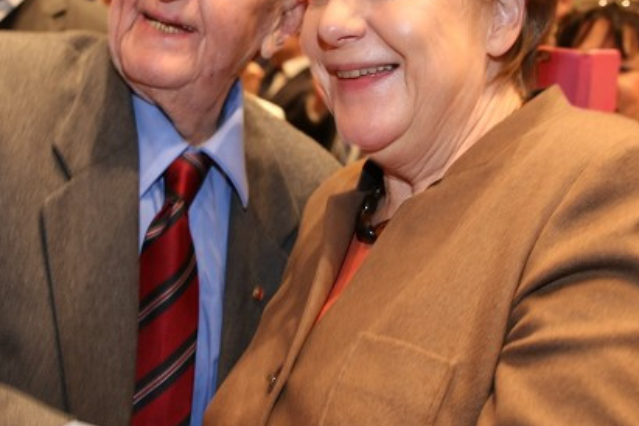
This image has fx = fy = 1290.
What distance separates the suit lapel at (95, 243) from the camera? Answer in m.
The suit lapel at (95, 243) lies at roughly 0.960 metres from the camera.
